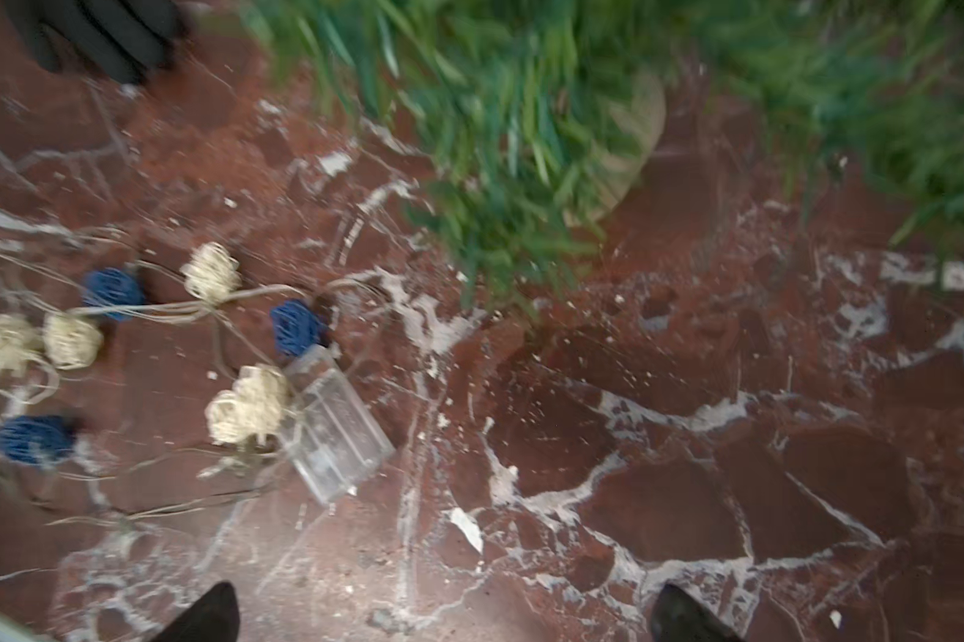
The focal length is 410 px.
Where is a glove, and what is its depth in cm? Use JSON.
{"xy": [122, 31], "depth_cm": 29.6}
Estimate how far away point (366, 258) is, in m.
0.28
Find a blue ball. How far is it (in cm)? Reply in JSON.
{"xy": [110, 288], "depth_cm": 27.9}
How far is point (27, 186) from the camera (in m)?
0.31
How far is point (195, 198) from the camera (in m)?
0.29
